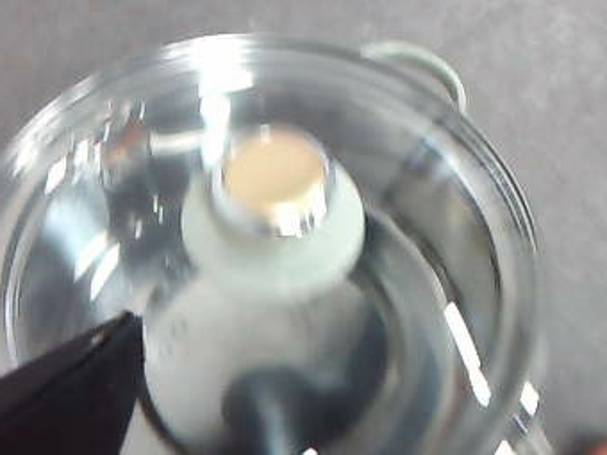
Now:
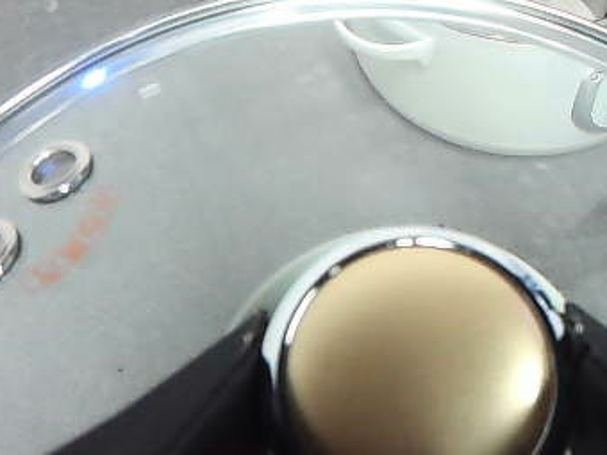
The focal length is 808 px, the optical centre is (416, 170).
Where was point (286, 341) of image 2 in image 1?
moved
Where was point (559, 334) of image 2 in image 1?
on the gripper
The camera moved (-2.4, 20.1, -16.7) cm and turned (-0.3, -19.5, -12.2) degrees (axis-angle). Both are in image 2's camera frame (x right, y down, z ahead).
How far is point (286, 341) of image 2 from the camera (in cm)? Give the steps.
Same point in image 1: it moved, so can't triangulate
Depth ≈ 11.0 cm
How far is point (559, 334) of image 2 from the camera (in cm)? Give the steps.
Same point in image 1: it moves with the camera, so can't triangulate
Depth ≈ 11.7 cm
